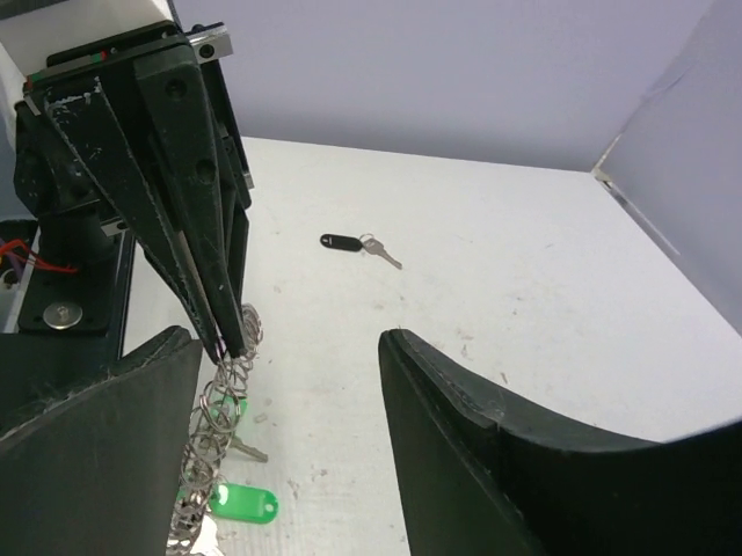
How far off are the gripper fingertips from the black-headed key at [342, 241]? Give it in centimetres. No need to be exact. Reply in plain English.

The gap from the gripper tips to the black-headed key at [342, 241] is around 43 centimetres.

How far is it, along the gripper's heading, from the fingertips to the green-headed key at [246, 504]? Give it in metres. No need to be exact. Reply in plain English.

Moving straight along its axis, the tool tip reaches the level of the green-headed key at [246, 504] after 0.02 metres.

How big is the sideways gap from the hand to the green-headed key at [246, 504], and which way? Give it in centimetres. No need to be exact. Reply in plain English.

Taken left-right from the claw, the green-headed key at [246, 504] is located 3 centimetres to the left.

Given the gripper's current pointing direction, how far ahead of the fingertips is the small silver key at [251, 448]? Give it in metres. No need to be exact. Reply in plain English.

In the pointing direction, the distance still to close between the jaws and the small silver key at [251, 448] is 0.06 metres.

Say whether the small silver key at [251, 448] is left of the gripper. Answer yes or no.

Yes

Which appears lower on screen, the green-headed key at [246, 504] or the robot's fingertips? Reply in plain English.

In the image, the green-headed key at [246, 504] appears lower than the robot's fingertips.

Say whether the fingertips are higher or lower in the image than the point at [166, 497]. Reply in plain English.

The fingertips are higher in the image.

